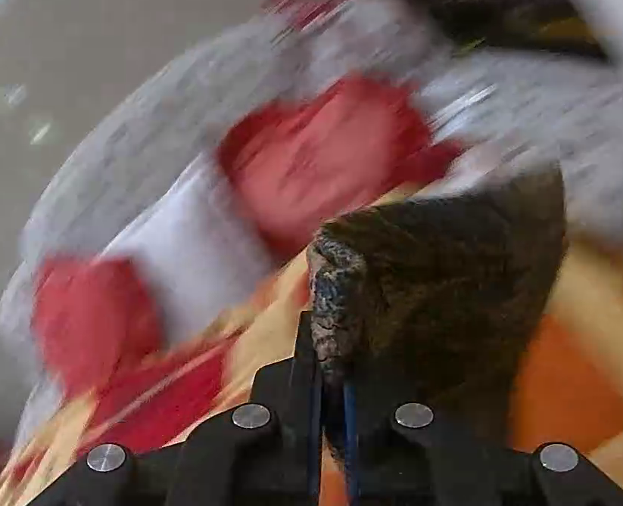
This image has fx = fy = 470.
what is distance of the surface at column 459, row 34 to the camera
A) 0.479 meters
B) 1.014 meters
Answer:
B
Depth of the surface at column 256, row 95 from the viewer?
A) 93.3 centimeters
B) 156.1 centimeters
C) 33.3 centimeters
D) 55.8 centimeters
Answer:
A
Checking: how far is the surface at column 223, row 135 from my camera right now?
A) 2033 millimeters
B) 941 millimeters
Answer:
B
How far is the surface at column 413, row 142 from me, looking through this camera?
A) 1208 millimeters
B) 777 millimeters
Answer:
B
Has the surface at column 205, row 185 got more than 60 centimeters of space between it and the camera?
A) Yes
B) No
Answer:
A
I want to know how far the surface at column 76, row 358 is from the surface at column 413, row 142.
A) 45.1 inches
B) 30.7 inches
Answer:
B
